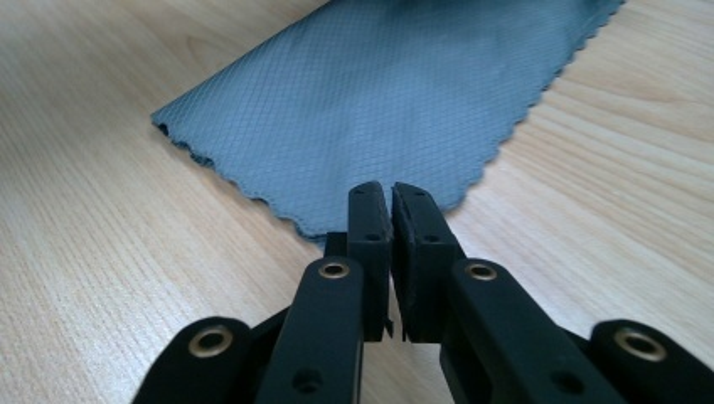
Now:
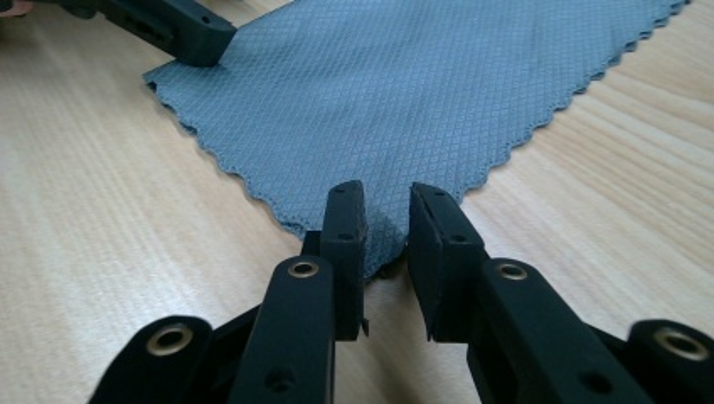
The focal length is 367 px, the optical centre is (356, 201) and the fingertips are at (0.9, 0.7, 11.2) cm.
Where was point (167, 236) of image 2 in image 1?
[163, 259]
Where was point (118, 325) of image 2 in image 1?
[124, 343]
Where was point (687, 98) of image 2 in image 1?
[625, 97]
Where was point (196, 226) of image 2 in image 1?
[189, 248]
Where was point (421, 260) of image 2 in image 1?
[395, 257]
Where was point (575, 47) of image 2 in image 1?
[536, 50]
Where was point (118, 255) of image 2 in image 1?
[119, 280]
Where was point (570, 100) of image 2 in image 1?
[538, 97]
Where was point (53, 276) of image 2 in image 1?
[59, 305]
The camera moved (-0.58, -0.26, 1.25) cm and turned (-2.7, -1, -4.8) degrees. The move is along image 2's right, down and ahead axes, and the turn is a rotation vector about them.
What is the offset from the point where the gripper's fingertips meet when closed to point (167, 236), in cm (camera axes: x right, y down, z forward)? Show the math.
Same point in image 1: (163, 259)
Lens distortion: small
Without the rotation = (163, 259) rotated by (2.7, 1, 4.8) degrees = (169, 225)
Shift in y = 225 - 236 = -11 px
Pixels from centre = 225 - 201 = 24 px
Depth = (focal length * move down - pixels from centre * move ahead) / shift = (367 * (-0.26) - 24 * 1.25) / (-11) = (-95.42 - 30) / (-11) = -125.42 / (-11) = 11.4 cm
Right of the camera = (x - centre x) * depth / focal length = (167 - 356) * 11.4 / 367 = -5.9 cm
Down from the camera = (y - centre y) * depth / focal length = (236 - 201) * 11.4 / 367 = 1.1 cm
From the fingertips = (right, down, depth) - fingertips = (-5.9, 1.1, 11.4) - (0.9, 0.7, 11.2) = (-6.8, 0.4, 0.2) cm
If I closed now, would that point be between the fingertips? no
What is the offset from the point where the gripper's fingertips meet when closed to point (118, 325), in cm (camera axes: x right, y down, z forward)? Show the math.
Same point in image 1: (124, 343)
Lens distortion: small
Without the rotation = (124, 343) rotated by (2.7, 1, 4.8) degrees = (126, 303)
Shift in y = 303 - 325 = -22 px
Pixels from centre = 303 - 201 = 102 px
Depth = (focal length * move down - pixels from centre * move ahead) / shift = (367 * (-0.26) - 102 * 1.25) / (-22) = (-95.42 - 127.5) / (-22) = -222.92 / (-22) = 10.1 cm
Right of the camera = (x - centre x) * depth / focal length = (118 - 356) * 10.1 / 367 = -6.5 cm
Down from the camera = (y - centre y) * depth / focal length = (325 - 201) * 10.1 / 367 = 3.4 cm
From the fingertips = (right, down, depth) - fingertips = (-6.5, 3.4, 10.1) - (0.9, 0.7, 11.2) = (-7.4, 2.7, -1.1) cm
If I closed now, would that point be between the fingertips? no
